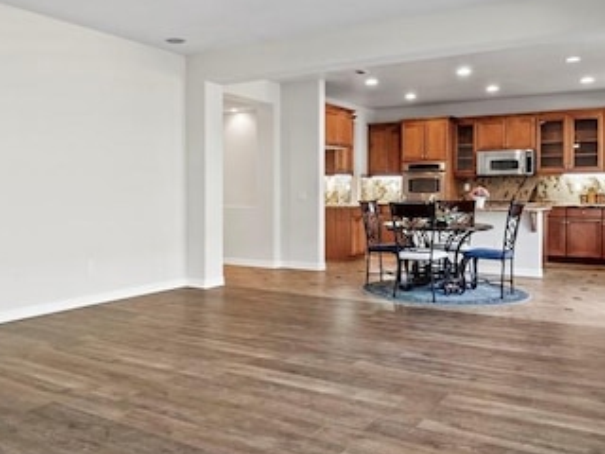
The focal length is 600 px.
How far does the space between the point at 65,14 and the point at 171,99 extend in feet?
5.87

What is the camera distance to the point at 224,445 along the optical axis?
2.69 metres

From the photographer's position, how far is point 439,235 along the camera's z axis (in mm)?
7413

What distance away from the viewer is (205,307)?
5872mm

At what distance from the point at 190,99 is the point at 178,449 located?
16.9ft

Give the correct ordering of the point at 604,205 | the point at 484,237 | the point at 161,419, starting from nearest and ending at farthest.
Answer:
1. the point at 161,419
2. the point at 484,237
3. the point at 604,205

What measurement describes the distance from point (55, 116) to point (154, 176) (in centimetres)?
146

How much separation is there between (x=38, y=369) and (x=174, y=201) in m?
3.50

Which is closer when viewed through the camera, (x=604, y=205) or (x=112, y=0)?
(x=112, y=0)

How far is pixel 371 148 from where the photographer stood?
11492 millimetres

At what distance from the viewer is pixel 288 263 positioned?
29.7ft

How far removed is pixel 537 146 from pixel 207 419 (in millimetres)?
8845

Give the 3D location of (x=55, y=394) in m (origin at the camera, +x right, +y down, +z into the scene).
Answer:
(-1.39, 0.94, 3.31)

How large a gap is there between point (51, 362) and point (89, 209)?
2.31 metres

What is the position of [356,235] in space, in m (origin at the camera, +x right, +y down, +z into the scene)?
(0.87, 0.13, 9.98)

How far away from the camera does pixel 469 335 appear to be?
4780mm

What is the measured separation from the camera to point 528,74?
854 cm

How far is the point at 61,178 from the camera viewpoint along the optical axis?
5.58m

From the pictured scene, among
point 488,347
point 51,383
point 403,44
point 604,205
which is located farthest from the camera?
point 604,205

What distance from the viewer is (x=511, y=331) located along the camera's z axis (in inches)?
194

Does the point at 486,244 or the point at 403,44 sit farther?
the point at 486,244

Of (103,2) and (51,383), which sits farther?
(103,2)

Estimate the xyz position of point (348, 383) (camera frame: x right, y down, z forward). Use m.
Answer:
(0.26, 0.91, 3.58)
